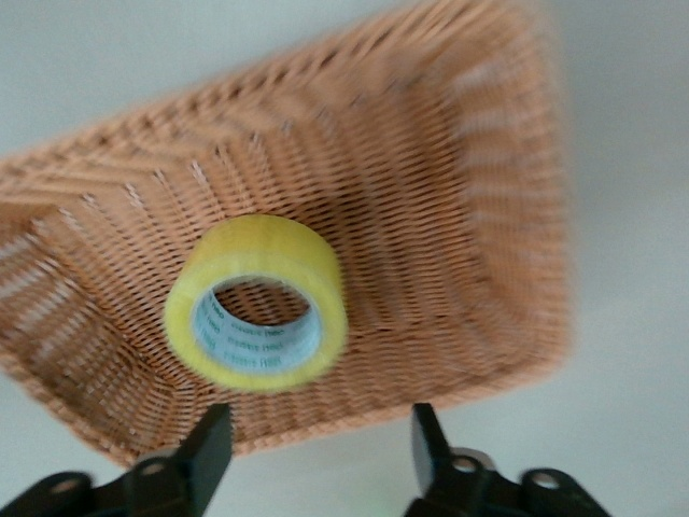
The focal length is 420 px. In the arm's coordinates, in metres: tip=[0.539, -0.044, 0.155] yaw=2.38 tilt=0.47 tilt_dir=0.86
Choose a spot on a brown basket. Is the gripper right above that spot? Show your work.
Brown basket: pixel (403, 135)
Going straight down, the gripper lands at: (324, 283)
Error right in the image: about 0.051 m
Error up in the image: about 0.070 m
Image right, in the arm's axes = (cos(yaw), sin(yaw)) = (cos(2.38), sin(2.38)) = (-0.724, 0.690)
Image up, in the arm's axes = (-sin(yaw), cos(yaw)) = (-0.690, -0.724)
Move = error right * image right + error up * image up = 0.051 * (-0.724, 0.690) + 0.070 * (-0.690, -0.724) = (-0.085, -0.015) m
New position = tip + move = (0.539, -0.044) + (-0.085, -0.015) = (0.454, -0.059) m
Length of the move = sqrt((-0.085)^2 + (-0.015)^2) = 0.086 m
Lined up (within 0.02 m)? 0.086 >= 0.02, so no
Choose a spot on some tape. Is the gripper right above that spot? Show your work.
Tape: pixel (240, 354)
Going straight down, the gripper lands at: (324, 283)
Error right in the image: about -0.061 m
Error up in the image: about -0.066 m
Image right, in the arm's axes = (cos(yaw), sin(yaw)) = (cos(2.38), sin(2.38)) = (-0.724, 0.690)
Image up, in the arm's axes = (-sin(yaw), cos(yaw)) = (-0.690, -0.724)
Move = error right * image right + error up * image up = -0.061 * (-0.724, 0.690) + (-0.066) * (-0.690, -0.724) = (0.090, 0.006) m
New position = tip + move = (0.539, -0.044) + (0.090, 0.006) = (0.629, -0.038) m
Length of the move = sqrt(0.090^2 + 0.006^2) = 0.090 m
Lined up (within 0.02 m)? 0.090 >= 0.02, so no
